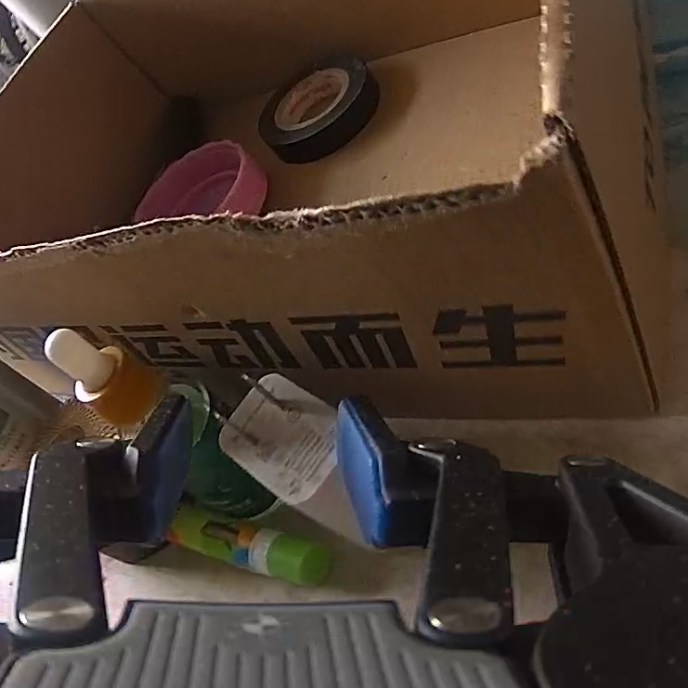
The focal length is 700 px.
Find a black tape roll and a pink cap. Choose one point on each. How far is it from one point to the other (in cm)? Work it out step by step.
Black tape roll: pixel (326, 107), depth ~ 37.1 cm
Pink cap: pixel (187, 177), depth ~ 38.7 cm
Gap in the image plane ~ 8.5 cm
Depth gap = 38.7 - 37.1 = 1.6 cm
Total distance = sqrt(gap in the image plane**2 + depth gap**2) = sqrt(8.5**2 + 1.6**2) = 8.6 cm
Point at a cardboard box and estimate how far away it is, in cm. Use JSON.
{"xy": [475, 257], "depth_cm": 13.5}
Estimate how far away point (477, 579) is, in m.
0.062
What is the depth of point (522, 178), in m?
0.113
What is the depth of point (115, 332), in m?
0.241
